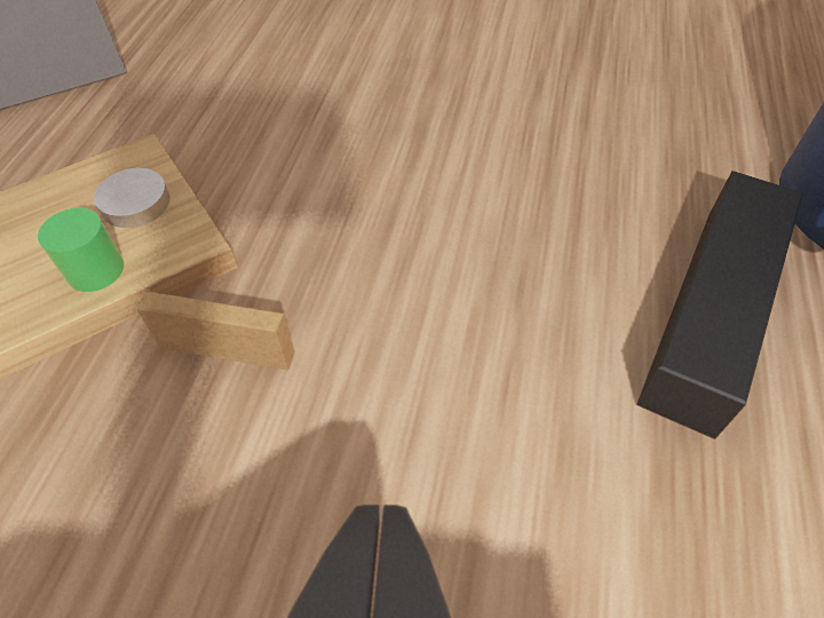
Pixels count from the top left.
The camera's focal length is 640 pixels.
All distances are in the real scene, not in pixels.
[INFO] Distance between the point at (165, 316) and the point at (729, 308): 7.7 inches
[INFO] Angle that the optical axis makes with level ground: 54 degrees
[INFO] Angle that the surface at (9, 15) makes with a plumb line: 20 degrees
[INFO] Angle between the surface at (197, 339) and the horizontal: 90 degrees
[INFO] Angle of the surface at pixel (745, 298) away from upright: 90 degrees
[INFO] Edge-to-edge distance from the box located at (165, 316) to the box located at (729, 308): 5.0 inches
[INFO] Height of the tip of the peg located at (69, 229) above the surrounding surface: 0.9 inches
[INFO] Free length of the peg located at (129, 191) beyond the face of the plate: 0.3 inches
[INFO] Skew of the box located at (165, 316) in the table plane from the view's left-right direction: 11 degrees
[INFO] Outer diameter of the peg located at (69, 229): 0.9 inches
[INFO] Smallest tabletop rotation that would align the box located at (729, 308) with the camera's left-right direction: 61 degrees
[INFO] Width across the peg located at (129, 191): 1.1 inches
